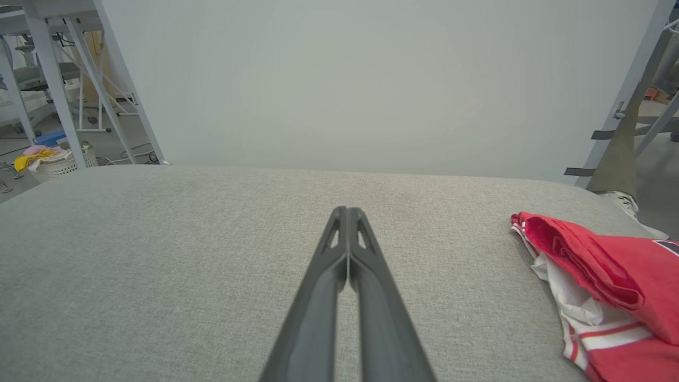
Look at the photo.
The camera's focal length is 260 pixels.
- Which lies at the greater depth: pixel (522, 301) or the garment located at (599, 280)?
- Pixel (522, 301).
- Give the depth of pixel (385, 229) relative to the camera. Roughly is fine.
- 323 millimetres.
- I need to know which is nearer the camera, pixel (298, 66) or pixel (390, 244).
- Pixel (390, 244).
- What is the direct line distance between the garment located at (599, 280) and pixel (280, 118)? Roughly is fine.
- 655 millimetres.
- Depth reading at pixel (105, 254)? Roughly is fine.
- 304 millimetres.
- How far does the camera sit from pixel (280, 118)? Roughly is fine.
- 680 millimetres.
- Find the real distance, not the image one, between pixel (390, 244) and pixel (298, 66). Roughly is fine.
- 488 millimetres.
- Need depth of pixel (69, 161) from the camera. Roughly is fine.
- 1224 millimetres.
